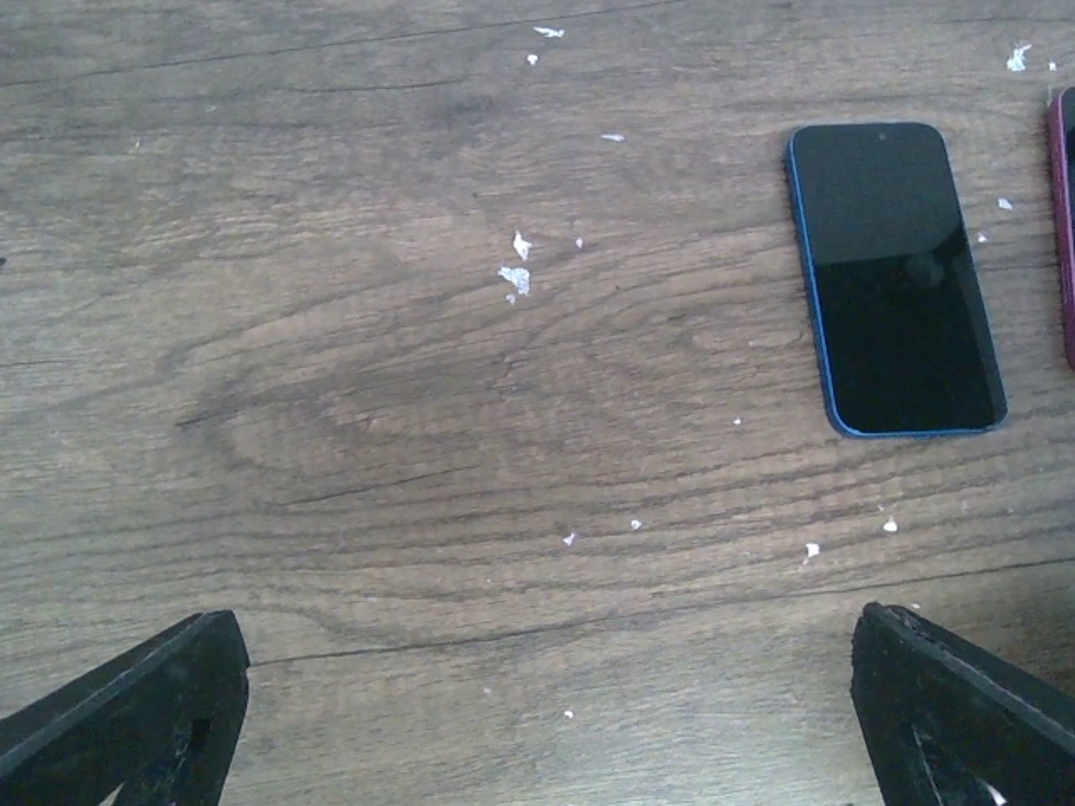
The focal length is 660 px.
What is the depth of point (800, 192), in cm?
29.1
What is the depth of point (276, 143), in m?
0.309
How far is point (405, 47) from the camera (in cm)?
32.6
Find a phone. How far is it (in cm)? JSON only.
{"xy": [901, 323], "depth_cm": 27.4}
